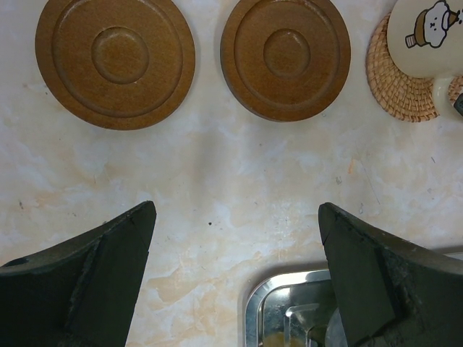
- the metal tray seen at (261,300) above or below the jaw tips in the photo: below
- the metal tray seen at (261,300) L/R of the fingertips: right
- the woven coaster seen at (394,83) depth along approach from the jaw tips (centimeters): 14.7
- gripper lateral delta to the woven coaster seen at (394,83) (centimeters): right: 14.3
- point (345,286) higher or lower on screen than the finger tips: lower
